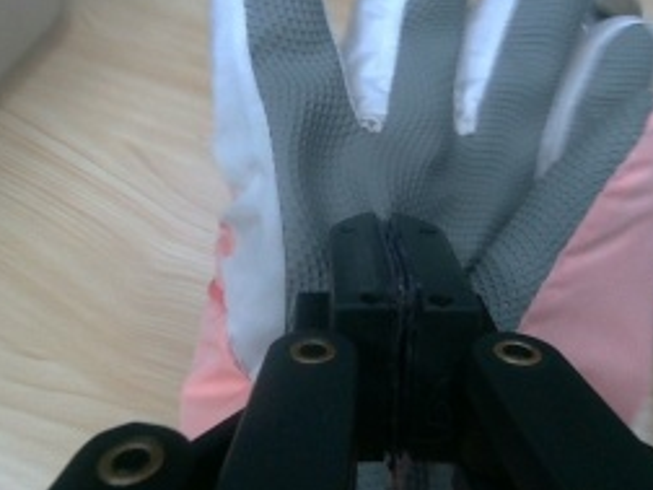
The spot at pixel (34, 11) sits 0.273 metres from the camera.
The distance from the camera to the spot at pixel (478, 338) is 0.077 metres.
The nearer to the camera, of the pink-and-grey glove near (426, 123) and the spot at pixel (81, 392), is the pink-and-grey glove near (426, 123).
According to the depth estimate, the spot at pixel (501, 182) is 0.137 metres from the camera.
